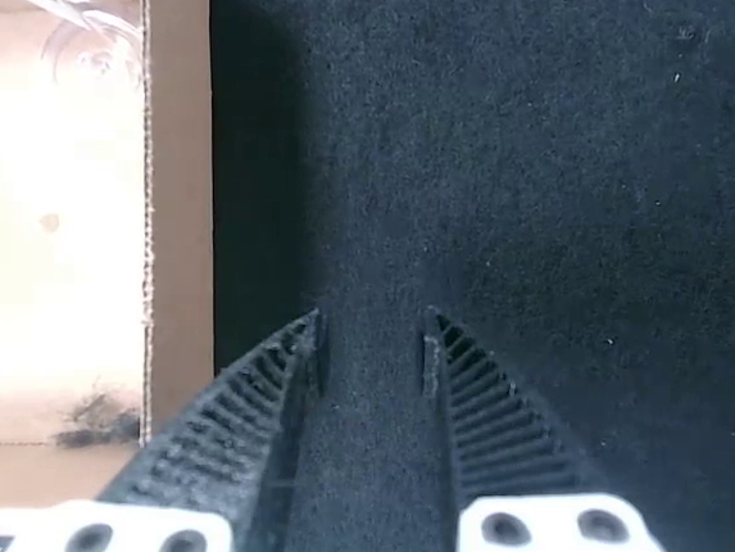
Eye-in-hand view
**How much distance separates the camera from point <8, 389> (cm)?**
About 20.9 centimetres.

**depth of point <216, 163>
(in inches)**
8.2 inches, roughly.

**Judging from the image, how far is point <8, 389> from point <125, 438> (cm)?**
Approximately 4.6 centimetres.

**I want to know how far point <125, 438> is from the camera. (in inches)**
Around 8.1 inches.

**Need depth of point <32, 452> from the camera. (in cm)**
I'd say 20.3 centimetres.

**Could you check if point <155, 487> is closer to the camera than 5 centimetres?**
No

